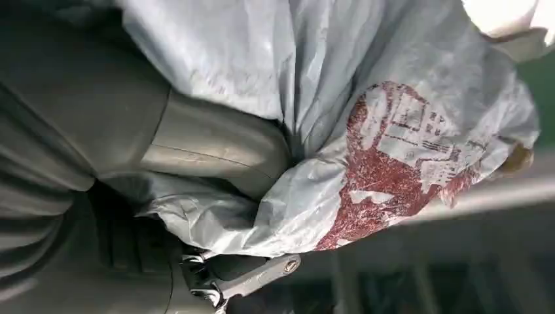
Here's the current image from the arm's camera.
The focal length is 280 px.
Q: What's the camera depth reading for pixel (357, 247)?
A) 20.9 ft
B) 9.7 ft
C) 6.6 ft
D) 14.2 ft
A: B
